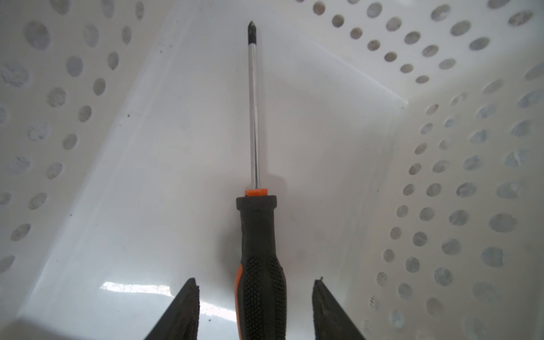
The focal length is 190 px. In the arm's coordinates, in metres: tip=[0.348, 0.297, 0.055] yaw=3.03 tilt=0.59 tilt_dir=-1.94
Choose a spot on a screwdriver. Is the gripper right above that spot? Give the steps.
Screwdriver: pixel (259, 284)
Where the gripper would land: (258, 277)
Offset right in the image ≈ 0.000 m
Offset up in the image ≈ -0.003 m
Image right, in the arm's axes = (cos(yaw), sin(yaw)) = (cos(3.03), sin(3.03)) = (-0.994, 0.111)
Image up, in the arm's axes = (-sin(yaw), cos(yaw)) = (-0.111, -0.994)
Move = offset right · image right + offset up · image up = 0.000 · (-0.994, 0.111) + (-0.003) · (-0.111, -0.994) = (0.000, 0.003) m
Goal = tip + move = (0.348, 0.297) + (0.000, 0.003) = (0.348, 0.300) m
Length of the move = √(0.000² + 0.003²) = 0.003 m
Lined up (within 0.02 m)? 0.003 < 0.02, so yes
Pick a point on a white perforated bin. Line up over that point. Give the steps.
White perforated bin: pixel (401, 92)
Where the gripper would land: (258, 277)
Offset right in the image ≈ 0.109 m
Offset up in the image ≈ 0.114 m
Image right, in the arm's axes = (cos(yaw), sin(yaw)) = (cos(3.03), sin(3.03)) = (-0.994, 0.111)
Image up, in the arm's axes = (-sin(yaw), cos(yaw)) = (-0.111, -0.994)
Move = offset right · image right + offset up · image up = 0.109 · (-0.994, 0.111) + 0.114 · (-0.111, -0.994) = (-0.121, -0.101) m
Goal = tip + move = (0.348, 0.297) + (-0.121, -0.101) = (0.227, 0.196) m
Length of the move = √((-0.121)² + (-0.101)²) = 0.158 m
Lined up before moving (within 0.02 m)? 0.158 ≥ 0.02, so no
